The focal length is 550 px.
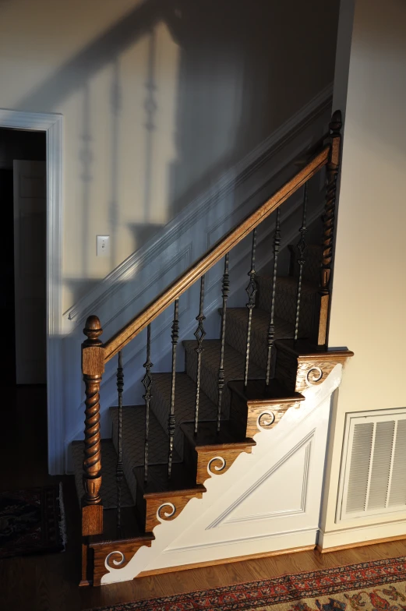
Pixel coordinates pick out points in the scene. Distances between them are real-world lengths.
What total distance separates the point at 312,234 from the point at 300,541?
2.00 m

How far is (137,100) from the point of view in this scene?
3.37 metres

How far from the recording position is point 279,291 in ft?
11.0

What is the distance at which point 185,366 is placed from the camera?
3.67 metres

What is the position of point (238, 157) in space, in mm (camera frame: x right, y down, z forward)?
(229, -970, 3613)

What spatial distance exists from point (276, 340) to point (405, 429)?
2.72ft

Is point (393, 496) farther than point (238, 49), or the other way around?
point (238, 49)

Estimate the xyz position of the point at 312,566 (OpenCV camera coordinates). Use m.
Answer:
(0.54, 1.28, 2.72)

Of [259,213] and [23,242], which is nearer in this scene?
[259,213]

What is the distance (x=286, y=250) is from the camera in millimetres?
3846

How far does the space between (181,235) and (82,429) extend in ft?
4.60

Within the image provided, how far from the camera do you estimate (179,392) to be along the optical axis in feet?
10.6

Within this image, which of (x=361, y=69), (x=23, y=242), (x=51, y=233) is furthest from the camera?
(x=23, y=242)

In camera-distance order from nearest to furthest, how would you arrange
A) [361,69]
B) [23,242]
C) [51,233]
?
[361,69]
[51,233]
[23,242]

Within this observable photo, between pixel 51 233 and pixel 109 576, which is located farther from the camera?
pixel 51 233

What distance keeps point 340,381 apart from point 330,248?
2.14ft

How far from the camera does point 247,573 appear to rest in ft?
8.67

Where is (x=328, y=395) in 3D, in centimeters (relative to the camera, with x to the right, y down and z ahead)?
(62, 44, 271)

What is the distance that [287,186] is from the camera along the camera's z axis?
2.54 m

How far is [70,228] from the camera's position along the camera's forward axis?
3.35 m

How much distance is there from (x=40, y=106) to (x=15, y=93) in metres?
0.15

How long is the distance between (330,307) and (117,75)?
189cm

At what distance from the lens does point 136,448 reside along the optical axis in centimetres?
299
